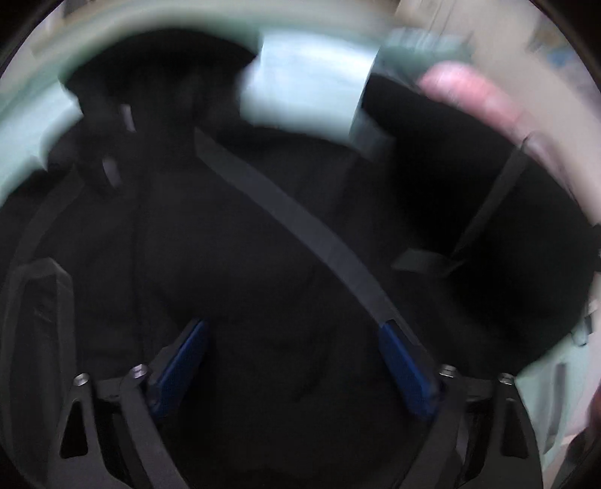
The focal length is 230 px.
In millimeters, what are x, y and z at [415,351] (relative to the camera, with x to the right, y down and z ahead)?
(50, 39, 83)

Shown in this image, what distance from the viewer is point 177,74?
151 millimetres

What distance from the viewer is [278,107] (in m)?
0.20

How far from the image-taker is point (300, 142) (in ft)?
0.50

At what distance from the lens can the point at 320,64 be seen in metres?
0.29

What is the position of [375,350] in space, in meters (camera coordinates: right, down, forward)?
(0.044, 0.051, 0.116)

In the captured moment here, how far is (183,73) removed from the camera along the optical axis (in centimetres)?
15.3

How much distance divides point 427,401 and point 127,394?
0.10 m

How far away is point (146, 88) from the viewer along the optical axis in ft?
0.48

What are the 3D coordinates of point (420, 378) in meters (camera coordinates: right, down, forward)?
(0.045, 0.044, 0.068)

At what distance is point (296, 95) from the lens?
0.709 feet

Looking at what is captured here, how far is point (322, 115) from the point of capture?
203mm

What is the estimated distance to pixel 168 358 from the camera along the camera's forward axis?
0.07 metres

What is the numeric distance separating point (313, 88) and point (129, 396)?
0.32 metres
